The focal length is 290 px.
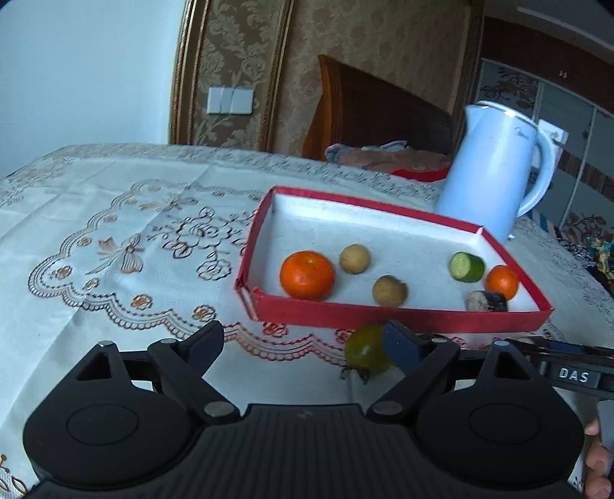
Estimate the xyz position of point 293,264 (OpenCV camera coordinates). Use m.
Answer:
(-0.007, 0.007, 0.216)

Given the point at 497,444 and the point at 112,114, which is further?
the point at 112,114

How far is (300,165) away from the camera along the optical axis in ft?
1.86

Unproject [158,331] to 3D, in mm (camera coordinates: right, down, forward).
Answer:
(-99, 52, 173)

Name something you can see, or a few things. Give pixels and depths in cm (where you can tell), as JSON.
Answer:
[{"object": "green fruit", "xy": [367, 351], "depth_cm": 16.5}, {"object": "tray", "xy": [403, 319]}]

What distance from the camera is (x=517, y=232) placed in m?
0.53

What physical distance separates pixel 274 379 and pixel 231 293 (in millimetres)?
81

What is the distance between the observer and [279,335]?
0.642 ft

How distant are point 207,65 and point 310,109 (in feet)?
1.84

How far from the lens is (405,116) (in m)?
1.56

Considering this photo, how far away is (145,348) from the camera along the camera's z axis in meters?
0.16

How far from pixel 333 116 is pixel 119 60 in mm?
864

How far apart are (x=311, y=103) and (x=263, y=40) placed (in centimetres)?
41.3

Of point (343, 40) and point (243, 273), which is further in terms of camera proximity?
point (343, 40)

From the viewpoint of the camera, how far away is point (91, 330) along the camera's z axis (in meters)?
0.16

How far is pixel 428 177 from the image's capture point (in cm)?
125.9

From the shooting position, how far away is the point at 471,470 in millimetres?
36

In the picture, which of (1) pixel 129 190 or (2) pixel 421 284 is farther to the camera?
(1) pixel 129 190
